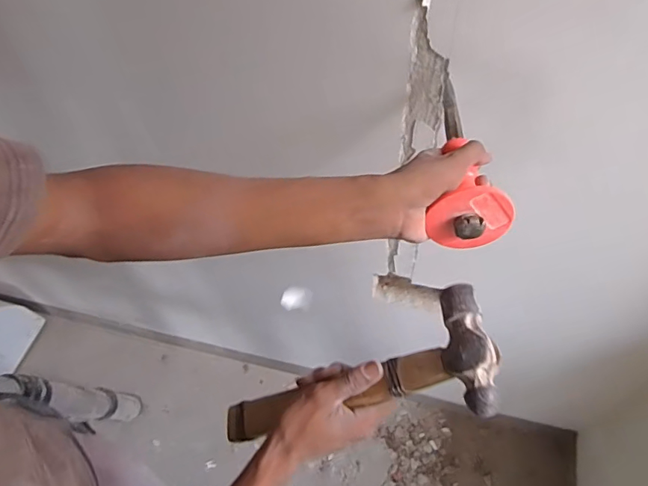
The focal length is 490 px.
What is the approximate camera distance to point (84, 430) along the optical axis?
66.3cm

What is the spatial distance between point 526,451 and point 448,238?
3.838ft

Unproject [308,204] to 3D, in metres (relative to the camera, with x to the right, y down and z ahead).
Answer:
(-0.011, -0.032, 0.405)

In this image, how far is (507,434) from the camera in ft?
4.47

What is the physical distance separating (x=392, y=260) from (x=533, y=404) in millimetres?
679

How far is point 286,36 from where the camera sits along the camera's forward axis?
0.54m

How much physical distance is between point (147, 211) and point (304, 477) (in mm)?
1211

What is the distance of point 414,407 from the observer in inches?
56.58

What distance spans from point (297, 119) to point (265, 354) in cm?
78.1

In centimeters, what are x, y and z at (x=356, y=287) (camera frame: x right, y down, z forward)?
(8.0, 10.1, 110.2)

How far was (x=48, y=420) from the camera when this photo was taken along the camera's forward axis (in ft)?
1.94

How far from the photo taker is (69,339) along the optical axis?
1.64m

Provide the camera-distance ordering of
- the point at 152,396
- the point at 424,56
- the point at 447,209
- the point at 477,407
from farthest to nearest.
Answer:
1. the point at 152,396
2. the point at 424,56
3. the point at 447,209
4. the point at 477,407

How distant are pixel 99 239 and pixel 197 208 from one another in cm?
7.8

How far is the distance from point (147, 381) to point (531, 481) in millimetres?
1193

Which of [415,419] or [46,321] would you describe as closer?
[415,419]

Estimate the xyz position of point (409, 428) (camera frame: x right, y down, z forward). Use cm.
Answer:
(26.1, 54.9, 141.0)

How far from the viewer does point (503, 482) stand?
1.35m

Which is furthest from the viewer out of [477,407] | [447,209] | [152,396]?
[152,396]

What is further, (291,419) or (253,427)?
(253,427)

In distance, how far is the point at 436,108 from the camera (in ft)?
1.90

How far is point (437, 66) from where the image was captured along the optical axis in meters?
0.54

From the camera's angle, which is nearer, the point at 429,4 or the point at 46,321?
the point at 429,4
